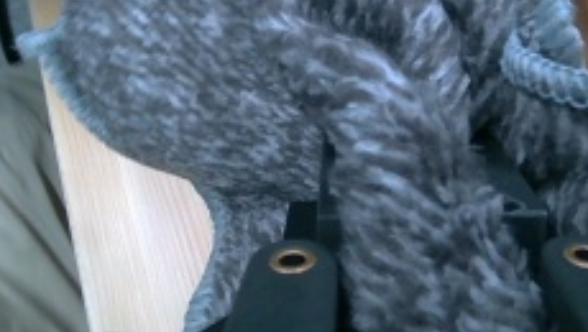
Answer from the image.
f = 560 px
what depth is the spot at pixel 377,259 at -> 3.2 inches, roughly.
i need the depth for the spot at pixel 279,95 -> It's roughly 4.8 inches from the lens.
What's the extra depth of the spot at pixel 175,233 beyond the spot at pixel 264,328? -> 5.8 inches farther.
